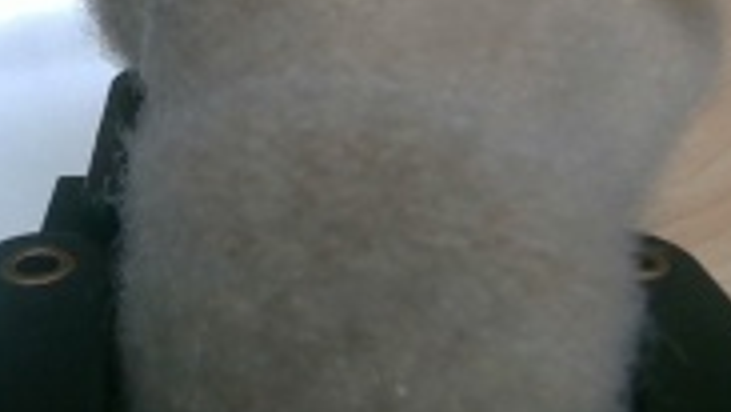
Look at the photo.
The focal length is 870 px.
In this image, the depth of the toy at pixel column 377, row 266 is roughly 65 millimeters.
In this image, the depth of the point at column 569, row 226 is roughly 69 millimeters.
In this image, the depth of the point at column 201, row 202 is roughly 66 millimeters.
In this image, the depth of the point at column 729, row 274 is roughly 338 millimeters.
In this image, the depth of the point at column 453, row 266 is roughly 65 millimeters.
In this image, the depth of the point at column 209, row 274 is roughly 66 millimeters.
